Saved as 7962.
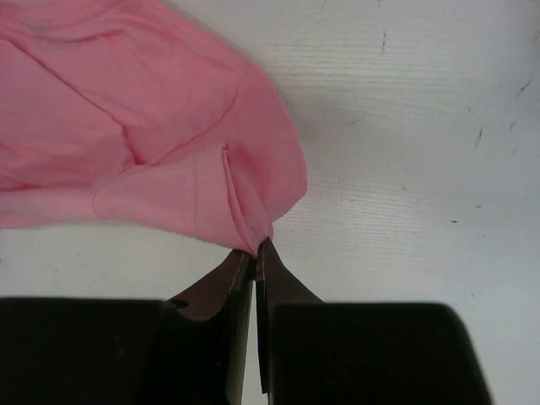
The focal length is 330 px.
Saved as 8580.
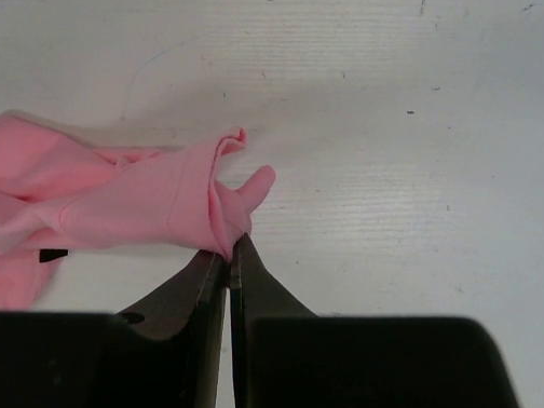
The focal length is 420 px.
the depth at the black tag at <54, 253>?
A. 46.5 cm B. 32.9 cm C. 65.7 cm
B.
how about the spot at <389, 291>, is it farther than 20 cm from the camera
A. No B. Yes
B.
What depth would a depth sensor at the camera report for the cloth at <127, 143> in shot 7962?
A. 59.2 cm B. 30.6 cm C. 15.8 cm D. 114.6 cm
B.
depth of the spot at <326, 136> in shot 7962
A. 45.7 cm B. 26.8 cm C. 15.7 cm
B.
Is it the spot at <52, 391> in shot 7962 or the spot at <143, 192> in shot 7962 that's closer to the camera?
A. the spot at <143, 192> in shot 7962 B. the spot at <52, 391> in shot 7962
B.
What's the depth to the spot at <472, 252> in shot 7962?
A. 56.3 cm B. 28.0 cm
B.
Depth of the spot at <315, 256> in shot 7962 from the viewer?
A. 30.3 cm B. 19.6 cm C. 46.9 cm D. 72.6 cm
A.
